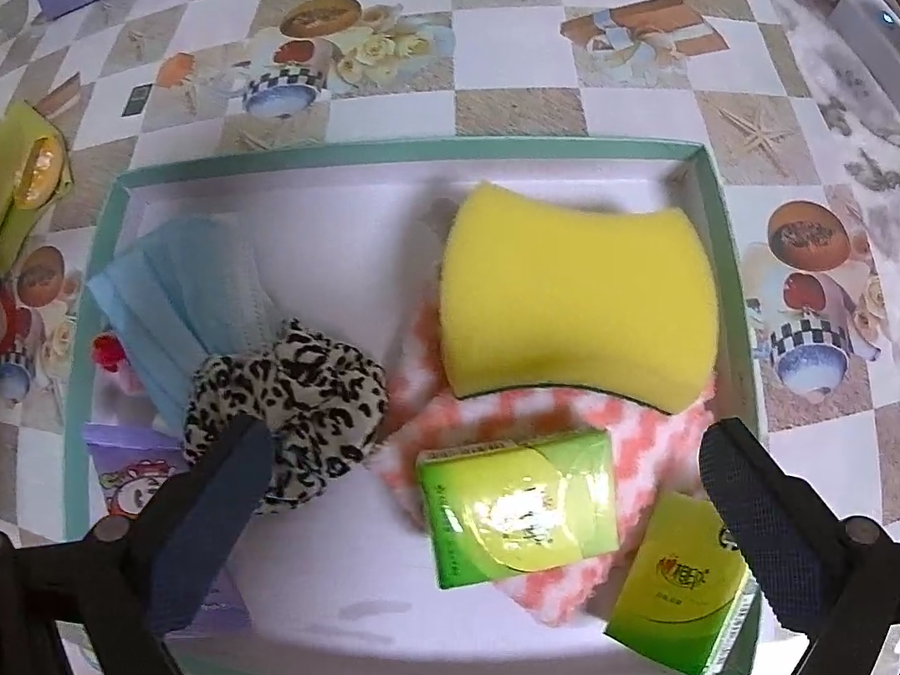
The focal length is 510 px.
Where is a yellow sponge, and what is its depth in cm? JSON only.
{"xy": [549, 296], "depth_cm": 16.6}
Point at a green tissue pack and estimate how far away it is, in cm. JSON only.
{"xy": [507, 507], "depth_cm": 15.0}
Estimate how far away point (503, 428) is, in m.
0.176
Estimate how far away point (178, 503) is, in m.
0.069
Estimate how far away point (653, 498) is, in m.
0.174
